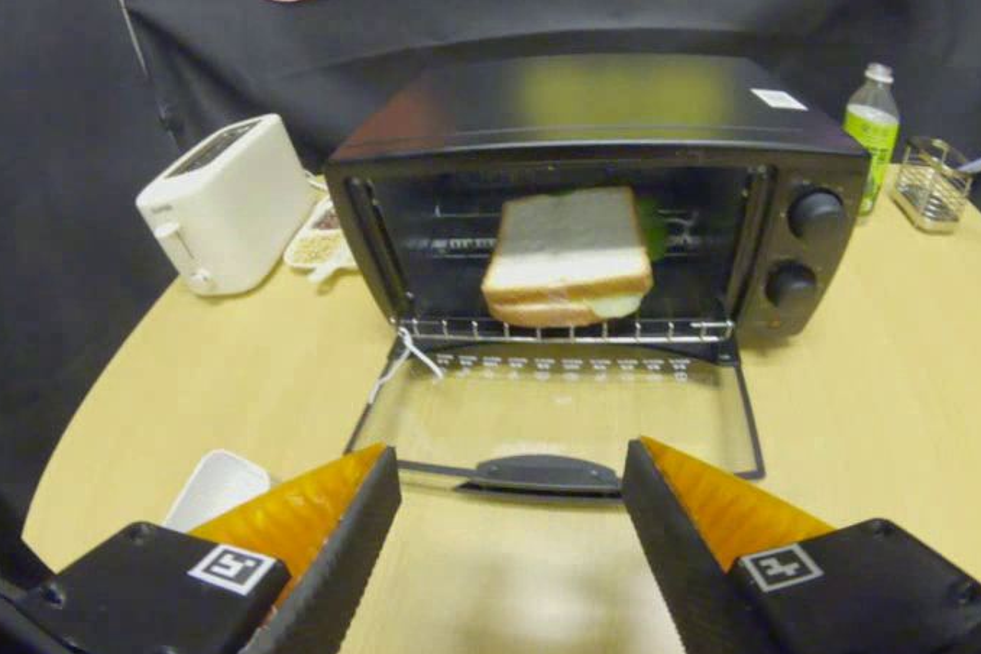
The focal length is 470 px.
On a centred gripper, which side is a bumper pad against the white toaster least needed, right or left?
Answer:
right
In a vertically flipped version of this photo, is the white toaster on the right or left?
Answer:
left
